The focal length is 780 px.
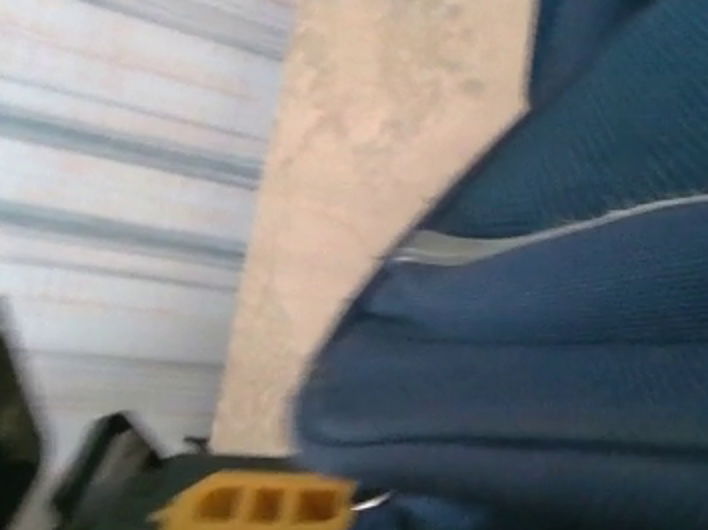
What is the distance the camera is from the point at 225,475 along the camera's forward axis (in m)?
0.197

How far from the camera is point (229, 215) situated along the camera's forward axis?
2.384ft

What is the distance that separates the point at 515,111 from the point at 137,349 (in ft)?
1.501

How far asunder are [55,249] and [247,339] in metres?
0.178

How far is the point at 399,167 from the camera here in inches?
18.34

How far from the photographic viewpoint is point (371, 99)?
51.0 cm

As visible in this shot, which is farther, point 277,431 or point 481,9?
point 277,431

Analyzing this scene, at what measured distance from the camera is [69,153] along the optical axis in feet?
2.164

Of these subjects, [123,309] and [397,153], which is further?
[123,309]

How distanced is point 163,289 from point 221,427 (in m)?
0.137

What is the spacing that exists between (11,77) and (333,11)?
25.7 centimetres

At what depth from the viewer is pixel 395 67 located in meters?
0.488

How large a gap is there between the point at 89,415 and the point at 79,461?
0.520 meters

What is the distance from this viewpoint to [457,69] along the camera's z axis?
16.76 inches

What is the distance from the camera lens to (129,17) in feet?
2.167

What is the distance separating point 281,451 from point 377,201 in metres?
0.197

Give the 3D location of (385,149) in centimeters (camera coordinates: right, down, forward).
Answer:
(2.0, -7.1, 48.4)

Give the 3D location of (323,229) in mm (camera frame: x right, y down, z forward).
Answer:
(-20, -24, 546)

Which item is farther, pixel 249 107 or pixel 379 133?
pixel 249 107

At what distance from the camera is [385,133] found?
19.16 inches

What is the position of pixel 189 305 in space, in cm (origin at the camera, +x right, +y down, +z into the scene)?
(-14.8, 3.7, 72.6)
